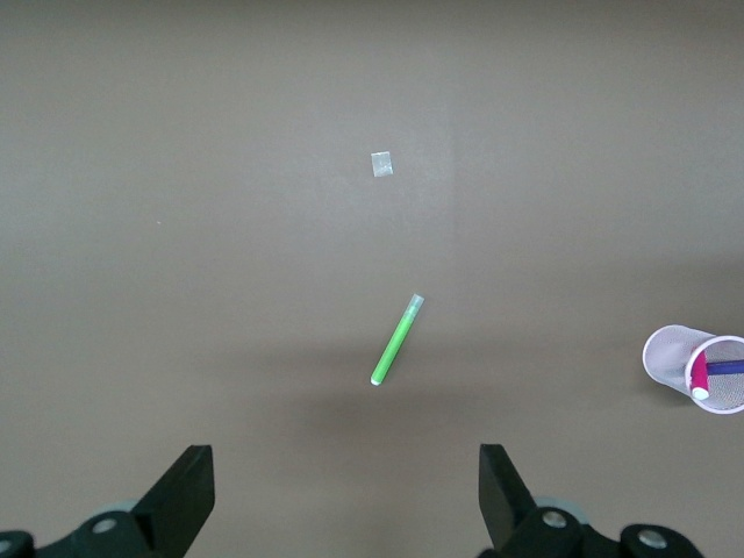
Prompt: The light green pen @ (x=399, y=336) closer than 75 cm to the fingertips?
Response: Yes

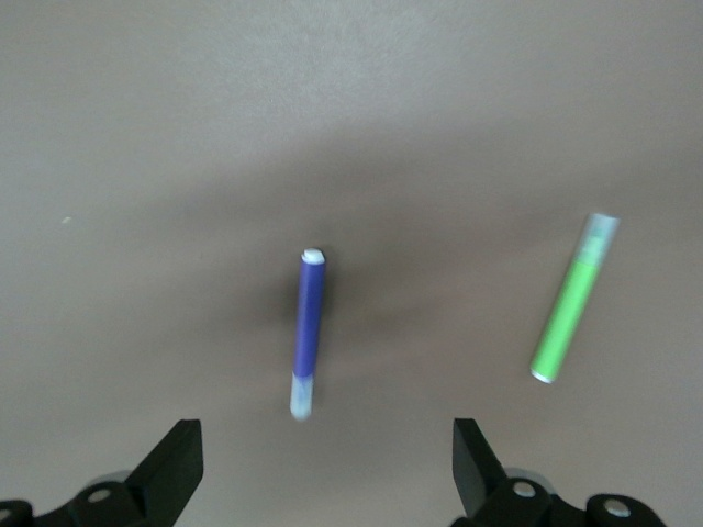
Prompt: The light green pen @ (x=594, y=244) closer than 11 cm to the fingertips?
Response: No

